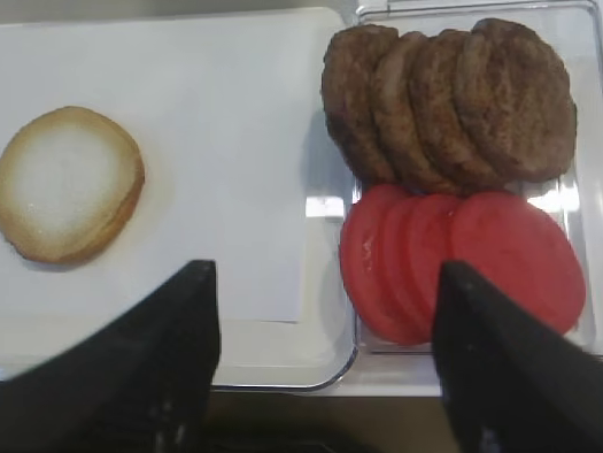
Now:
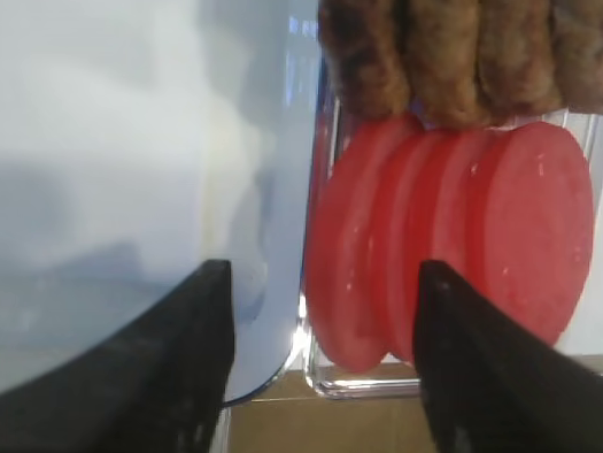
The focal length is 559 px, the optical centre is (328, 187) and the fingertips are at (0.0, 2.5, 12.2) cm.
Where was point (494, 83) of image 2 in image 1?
[434, 155]
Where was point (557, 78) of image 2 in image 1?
[478, 151]
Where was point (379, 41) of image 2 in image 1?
[356, 132]
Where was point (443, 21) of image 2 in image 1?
[390, 123]
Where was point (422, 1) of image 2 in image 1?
[379, 117]
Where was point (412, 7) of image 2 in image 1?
[376, 120]
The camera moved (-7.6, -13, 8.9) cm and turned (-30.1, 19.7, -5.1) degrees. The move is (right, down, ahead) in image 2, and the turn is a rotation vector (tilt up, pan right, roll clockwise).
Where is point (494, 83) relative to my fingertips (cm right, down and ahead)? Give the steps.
In image 1: (434, 155)
Lens distortion: small
With the camera's turn undone = (434, 155) rotated by (30.1, -19.7, 5.1) degrees = (255, -180)
Disparity in y = -180 - 83 = -263 px
Pixels from centre = -180 - 187 = -367 px
Depth = (focal length * move down - pixels from centre * move ahead) / disparity = (559 * (-13) - (-367) * 8.9) / (-263) = (-7267 - (-3266.3)) / (-263) = -4000.7 / (-263) = 15.2 cm
Right of the camera = (x - centre x) * depth / focal length = (494 - 328) * 15.2 / 559 = 4.5 cm
Down from the camera = (y - centre y) * depth / focal length = (83 - 187) * 15.2 / 559 = -2.8 cm
From the fingertips = (right, down, depth) - fingertips = (4.5, -2.8, 15.2) - (0.0, 2.5, 12.2) = (4.5, -5.3, 3.0) cm
Between the fingers? no
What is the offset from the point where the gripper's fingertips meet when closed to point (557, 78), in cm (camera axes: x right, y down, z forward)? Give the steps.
In image 1: (478, 151)
Lens distortion: small
With the camera's turn undone = (478, 151) rotated by (30.1, -19.7, 5.1) degrees = (305, -174)
Disparity in x = 305 - 557 = -252 px
Pixels from centre = 305 - 328 = -23 px
Depth = (focal length * move right - pixels from centre * move ahead) / disparity = (559 * (-7.6) - (-23) * 8.9) / (-252) = (-4248.4 - (-204.7)) / (-252) = -4043.7 / (-252) = 16.0 cm
Right of the camera = (x - centre x) * depth / focal length = (557 - 328) * 16.0 / 559 = 6.6 cm
Down from the camera = (y - centre y) * depth / focal length = (78 - 187) * 16.0 / 559 = -3.1 cm
From the fingertips = (right, down, depth) - fingertips = (6.6, -3.1, 16.0) - (0.0, 2.5, 12.2) = (6.6, -5.6, 3.8) cm
Between the fingers? no
